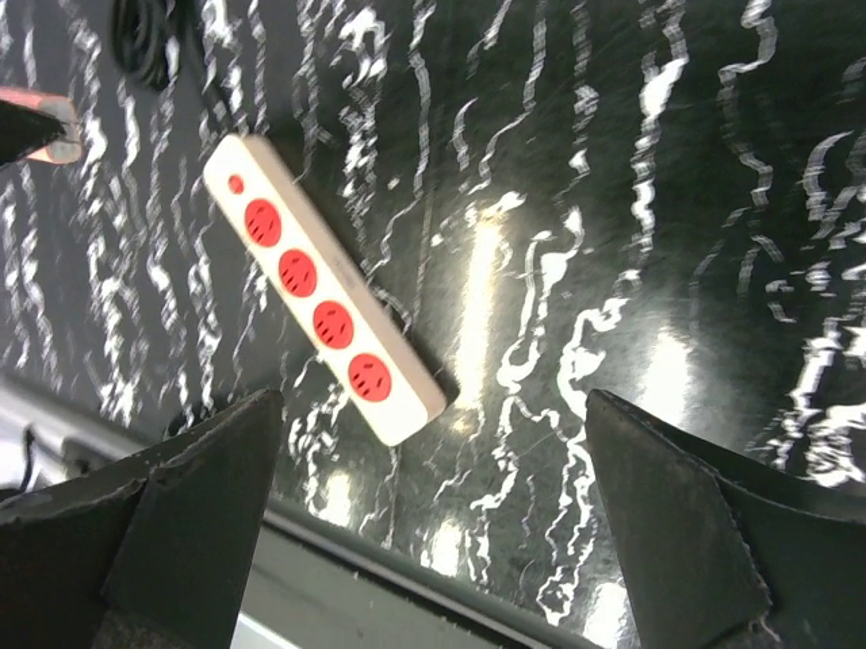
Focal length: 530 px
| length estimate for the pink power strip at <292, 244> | 246 millimetres |
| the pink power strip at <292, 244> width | 56 millimetres |
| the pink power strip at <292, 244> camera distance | 369 millimetres |
